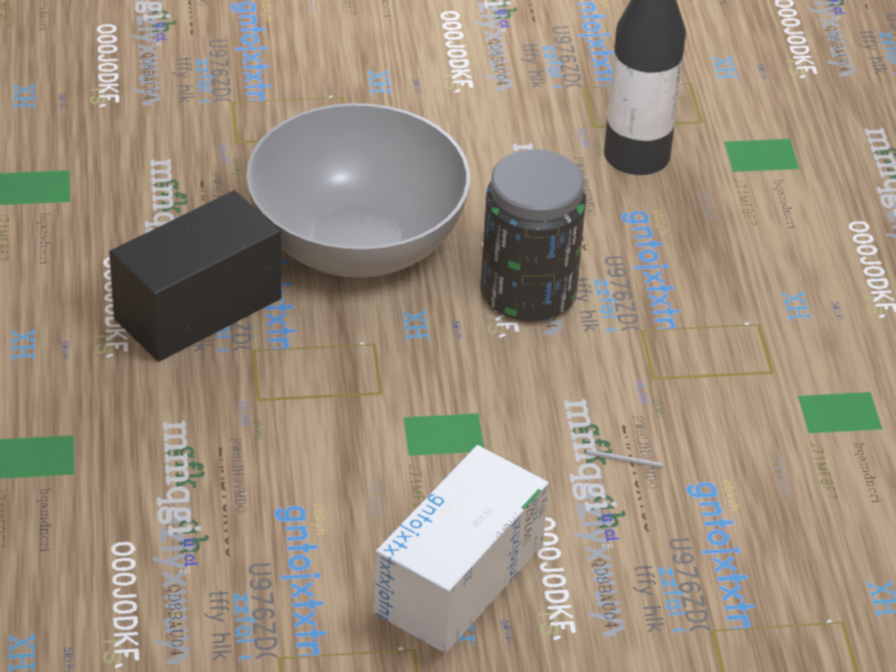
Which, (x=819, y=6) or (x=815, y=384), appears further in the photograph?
(x=819, y=6)

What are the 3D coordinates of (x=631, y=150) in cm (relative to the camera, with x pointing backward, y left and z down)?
(-231.0, -16.1, -16.3)

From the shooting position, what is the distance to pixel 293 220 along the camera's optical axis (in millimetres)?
2253

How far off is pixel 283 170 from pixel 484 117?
0.216 metres

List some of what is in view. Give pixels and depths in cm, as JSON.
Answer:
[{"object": "box", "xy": [460, 548], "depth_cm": 191.1}]

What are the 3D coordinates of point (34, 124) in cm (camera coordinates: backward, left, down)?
(-234.7, 36.8, -18.8)

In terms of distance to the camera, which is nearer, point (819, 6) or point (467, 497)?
point (467, 497)

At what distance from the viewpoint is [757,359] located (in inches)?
85.31

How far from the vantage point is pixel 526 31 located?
247.1cm

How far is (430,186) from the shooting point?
7.437 feet

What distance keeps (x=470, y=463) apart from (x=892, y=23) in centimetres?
77.5

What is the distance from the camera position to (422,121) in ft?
7.413

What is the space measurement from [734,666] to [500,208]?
1.400 feet

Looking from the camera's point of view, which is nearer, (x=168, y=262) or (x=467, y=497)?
(x=467, y=497)

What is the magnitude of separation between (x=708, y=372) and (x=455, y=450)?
0.748ft

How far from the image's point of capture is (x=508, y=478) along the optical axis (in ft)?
6.440

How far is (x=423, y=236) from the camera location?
2.153m

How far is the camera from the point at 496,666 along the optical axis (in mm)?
1925
